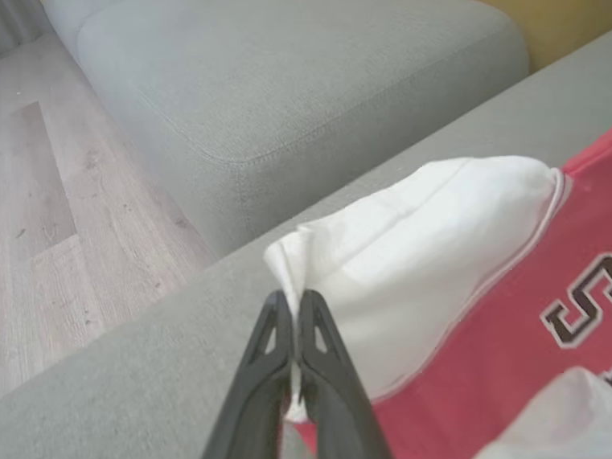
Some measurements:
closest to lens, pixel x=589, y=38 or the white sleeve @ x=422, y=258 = the white sleeve @ x=422, y=258
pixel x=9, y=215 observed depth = 46.1 inches
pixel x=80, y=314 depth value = 32.0 inches
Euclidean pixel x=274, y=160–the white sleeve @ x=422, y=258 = 15.3 inches
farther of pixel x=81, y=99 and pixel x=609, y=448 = pixel x=81, y=99
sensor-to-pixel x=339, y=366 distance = 3.1 inches
